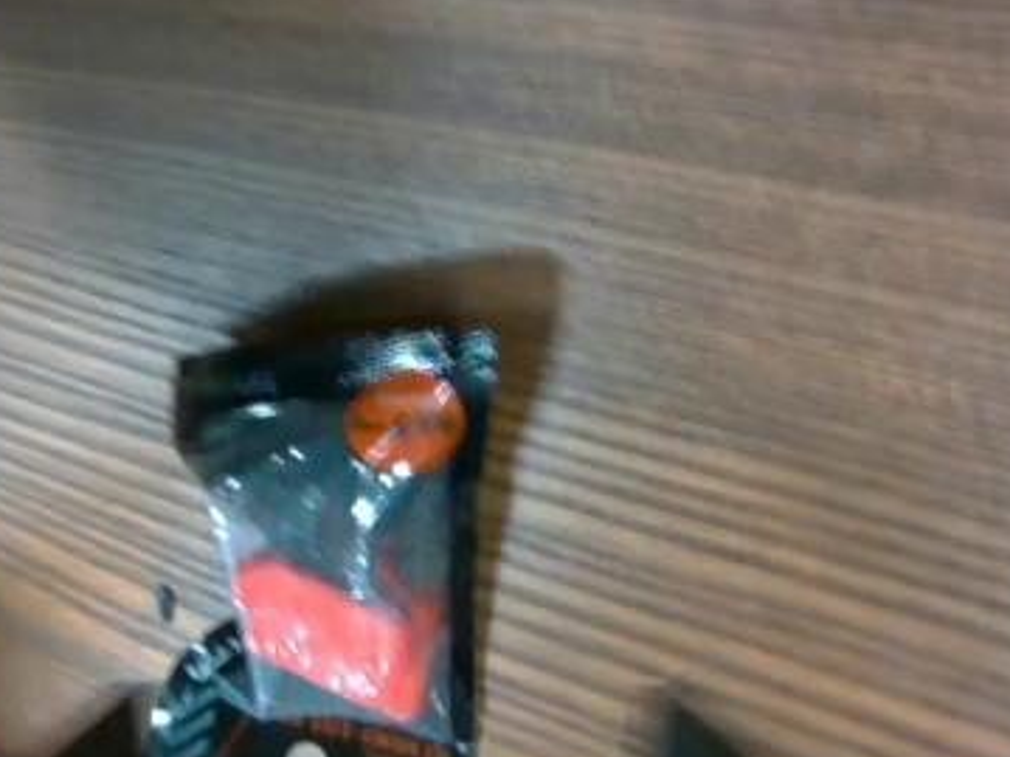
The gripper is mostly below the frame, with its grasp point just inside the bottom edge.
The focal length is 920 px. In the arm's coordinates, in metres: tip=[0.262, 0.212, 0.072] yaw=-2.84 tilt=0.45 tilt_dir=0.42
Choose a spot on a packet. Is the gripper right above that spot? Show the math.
Packet: at (327, 431)
Spot straight below the gripper: (609, 391)
Error right in the picture ~ -0.044 m
Error up in the picture ~ -0.007 m
Picture right, in the arm's axes = (cos(yaw), sin(yaw)) = (cos(-2.84), sin(-2.84)) = (-0.955, -0.297)
Picture up, in the arm's axes = (-sin(yaw), cos(yaw)) = (0.297, -0.955)
Move = error right * picture right + error up * picture up = -0.044 * (-0.955, -0.297) + (-0.007) * (0.297, -0.955) = (0.040, 0.020) m
Target = tip + move = (0.262, 0.212) + (0.040, 0.020) = (0.302, 0.232) m
Length of the move = sqrt(0.040**2 + 0.020**2) = 0.045 m
Lined up (within 0.02 m)? 0.045 >= 0.02, so no
